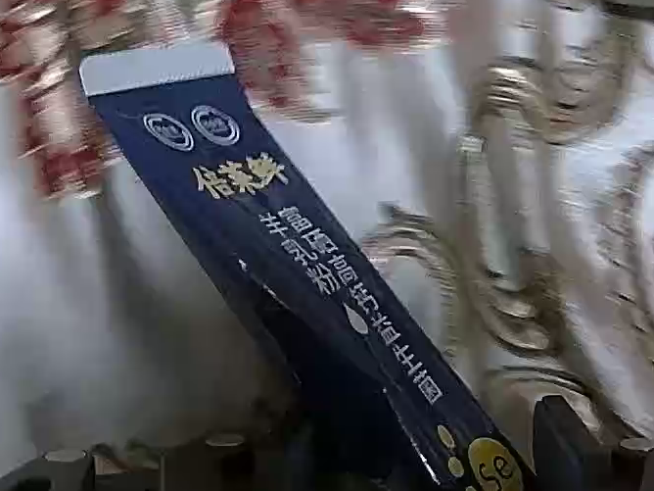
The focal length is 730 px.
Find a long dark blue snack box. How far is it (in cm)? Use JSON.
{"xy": [395, 415], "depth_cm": 12.6}
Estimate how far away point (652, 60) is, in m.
0.239
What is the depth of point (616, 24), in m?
0.239
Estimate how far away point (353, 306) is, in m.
0.134
